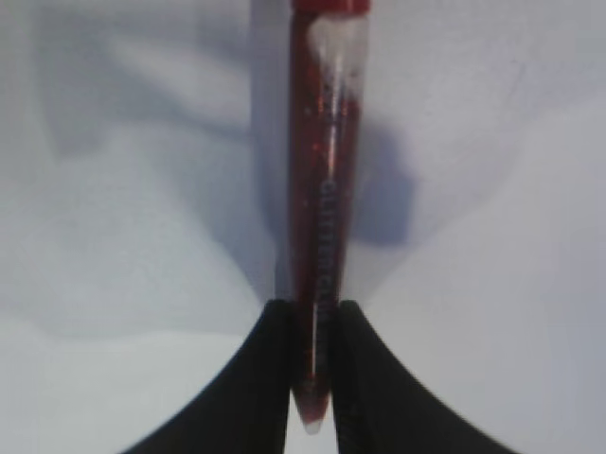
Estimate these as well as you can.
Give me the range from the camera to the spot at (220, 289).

123mm

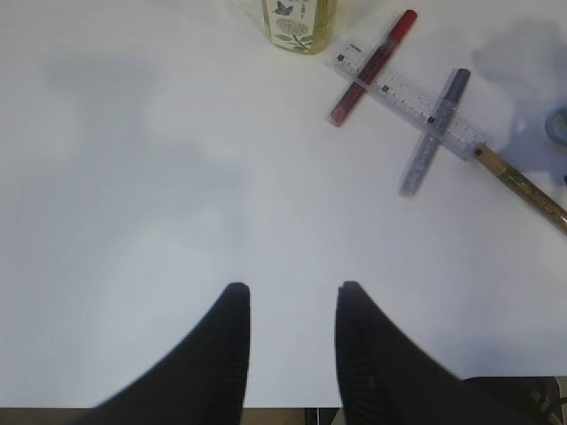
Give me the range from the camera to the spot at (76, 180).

409mm

